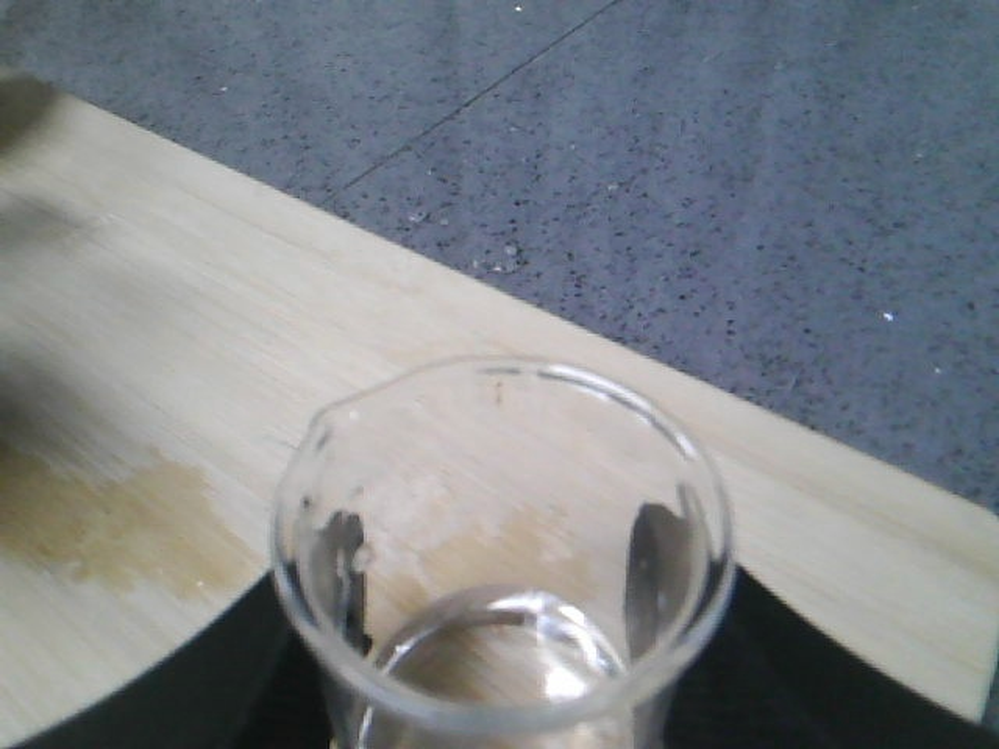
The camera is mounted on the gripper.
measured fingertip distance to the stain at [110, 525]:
8.8 cm.
